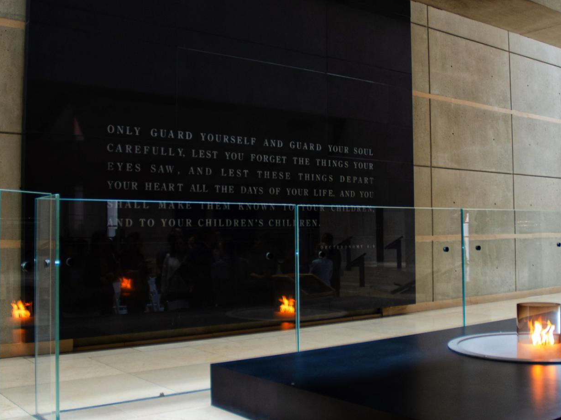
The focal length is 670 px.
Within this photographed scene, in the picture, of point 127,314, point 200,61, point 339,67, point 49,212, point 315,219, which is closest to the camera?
point 49,212

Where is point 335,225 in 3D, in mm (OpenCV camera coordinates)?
(627, 173, 7515)

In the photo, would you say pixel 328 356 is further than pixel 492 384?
Yes

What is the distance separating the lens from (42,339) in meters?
4.90

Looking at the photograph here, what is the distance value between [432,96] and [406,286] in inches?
190

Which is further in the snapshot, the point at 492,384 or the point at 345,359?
the point at 345,359

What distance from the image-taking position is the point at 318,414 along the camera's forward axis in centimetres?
394

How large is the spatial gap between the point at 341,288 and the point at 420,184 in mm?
4598

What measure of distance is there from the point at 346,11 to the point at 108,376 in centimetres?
698

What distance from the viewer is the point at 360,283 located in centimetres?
765

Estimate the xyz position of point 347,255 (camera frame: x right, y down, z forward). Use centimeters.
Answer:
(76, 52, 752)

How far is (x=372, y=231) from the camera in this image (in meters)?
7.86

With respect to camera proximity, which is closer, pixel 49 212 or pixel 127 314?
pixel 49 212

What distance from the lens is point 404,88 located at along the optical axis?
11.2 m

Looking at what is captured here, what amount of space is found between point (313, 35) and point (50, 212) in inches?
238

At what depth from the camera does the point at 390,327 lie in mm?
7753

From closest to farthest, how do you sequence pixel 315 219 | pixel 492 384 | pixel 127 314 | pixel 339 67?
pixel 492 384, pixel 127 314, pixel 315 219, pixel 339 67

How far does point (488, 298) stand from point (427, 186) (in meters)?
2.69

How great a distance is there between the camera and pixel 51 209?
4.90m

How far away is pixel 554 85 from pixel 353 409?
40.0 feet

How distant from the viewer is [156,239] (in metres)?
6.12

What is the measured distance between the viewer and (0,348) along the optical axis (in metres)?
4.63

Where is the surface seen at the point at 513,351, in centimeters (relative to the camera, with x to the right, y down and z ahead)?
(186, 113, 527)
